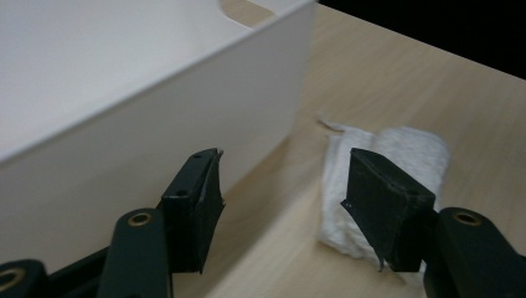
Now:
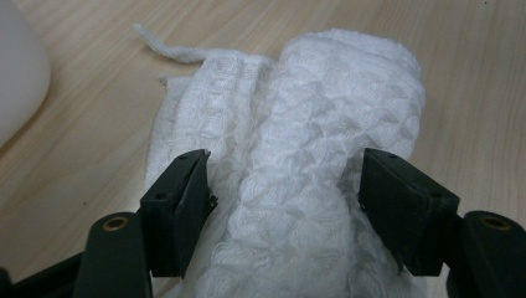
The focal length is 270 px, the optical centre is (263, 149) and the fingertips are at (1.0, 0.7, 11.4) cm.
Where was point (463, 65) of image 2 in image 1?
[484, 155]
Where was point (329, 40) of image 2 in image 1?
[401, 129]
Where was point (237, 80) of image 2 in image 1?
[363, 141]
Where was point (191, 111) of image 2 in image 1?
[343, 151]
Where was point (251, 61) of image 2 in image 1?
[366, 134]
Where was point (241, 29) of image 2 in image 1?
[363, 119]
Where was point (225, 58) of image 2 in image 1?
[355, 131]
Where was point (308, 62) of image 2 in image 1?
[391, 136]
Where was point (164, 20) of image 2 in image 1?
[327, 110]
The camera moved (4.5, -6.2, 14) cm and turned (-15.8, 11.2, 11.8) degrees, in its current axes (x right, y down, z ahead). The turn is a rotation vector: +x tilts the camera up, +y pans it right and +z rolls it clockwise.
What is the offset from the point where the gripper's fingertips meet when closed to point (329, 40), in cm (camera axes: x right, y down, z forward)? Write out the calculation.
In image 1: (401, 129)
Lens distortion: small, but the shift is too small to rely on once the turn is undone
Estimated depth ≈ 11.3 cm
Right of the camera = (x - centre x) · depth / focal length = (329 - 263) · 11.3 / 270 = 2.8 cm
Down from the camera = (y - centre y) · depth / focal length = (40 - 149) · 11.3 / 270 = -4.6 cm
From the fingertips = (right, down, depth) - fingertips = (2.8, -4.6, 11.3) - (1.0, 0.7, 11.4) = (1.8, -5.3, -0.1) cm
If I closed now, would that point be between the fingertips? no
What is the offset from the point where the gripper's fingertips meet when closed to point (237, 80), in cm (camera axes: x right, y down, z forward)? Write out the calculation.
In image 1: (363, 141)
Lens distortion: small
Without the rotation = (363, 141) rotated by (15.8, -11.2, -11.8) degrees = (299, 51)
Shift in x = 299 - 237 = 62 px
Pixels from centre = 299 - 263 = 36 px
Depth = (focal length · move right - pixels from centre · move ahead) / shift = (270 · 4.5 - 36 · 14) / 62 = (1215 - 504) / 62 = 711 / 62 = 11.5 cm
Right of the camera = (x - centre x) · depth / focal length = (237 - 263) · 11.5 / 270 = -1.1 cm
Down from the camera = (y - centre y) · depth / focal length = (80 - 149) · 11.5 / 270 = -2.9 cm
From the fingertips = (right, down, depth) - fingertips = (-1.1, -2.9, 11.5) - (1.0, 0.7, 11.4) = (-2.1, -3.6, 0.1) cm
If I closed now, would that point be between the fingertips? no
